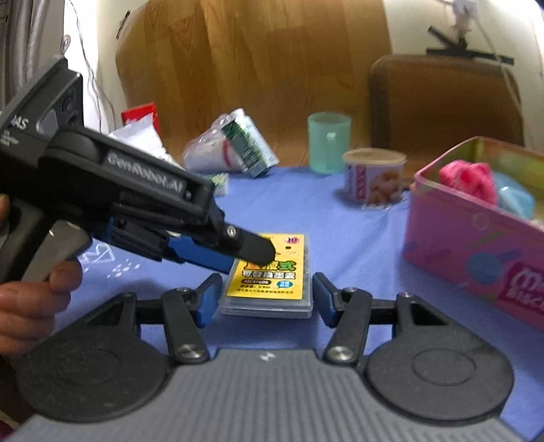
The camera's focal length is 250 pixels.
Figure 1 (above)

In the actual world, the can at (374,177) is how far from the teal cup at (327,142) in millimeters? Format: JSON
{"estimate_mm": 154}
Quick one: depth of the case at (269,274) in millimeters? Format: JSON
{"estimate_mm": 141}
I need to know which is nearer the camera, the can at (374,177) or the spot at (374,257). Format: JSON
{"estimate": "spot at (374,257)"}
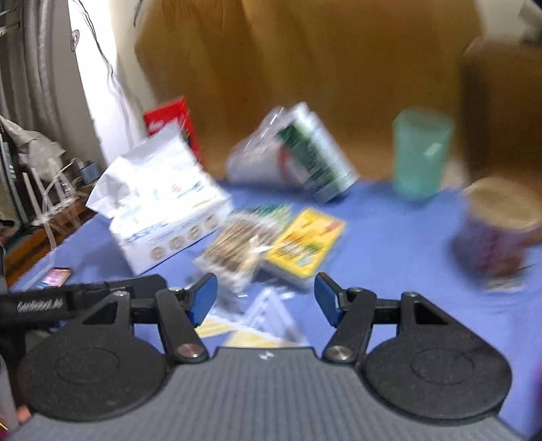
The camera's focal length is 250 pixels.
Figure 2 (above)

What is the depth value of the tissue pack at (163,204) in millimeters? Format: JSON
{"estimate_mm": 291}
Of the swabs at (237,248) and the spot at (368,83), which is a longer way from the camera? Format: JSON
{"estimate": "spot at (368,83)"}
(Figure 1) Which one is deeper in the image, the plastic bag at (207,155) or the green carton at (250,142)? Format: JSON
{"estimate": "plastic bag"}
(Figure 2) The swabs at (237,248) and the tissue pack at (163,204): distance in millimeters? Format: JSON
{"estimate_mm": 130}
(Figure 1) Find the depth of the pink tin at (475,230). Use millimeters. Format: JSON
{"estimate_mm": 120}
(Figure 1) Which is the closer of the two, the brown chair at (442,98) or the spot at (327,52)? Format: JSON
{"estimate": "brown chair at (442,98)"}
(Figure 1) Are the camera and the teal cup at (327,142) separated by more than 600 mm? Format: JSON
{"estimate": false}
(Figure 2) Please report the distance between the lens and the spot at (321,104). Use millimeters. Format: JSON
{"estimate_mm": 405}
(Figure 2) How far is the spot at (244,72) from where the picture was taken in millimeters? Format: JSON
{"estimate_mm": 441}
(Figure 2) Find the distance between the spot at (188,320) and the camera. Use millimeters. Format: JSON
{"estimate_mm": 72}
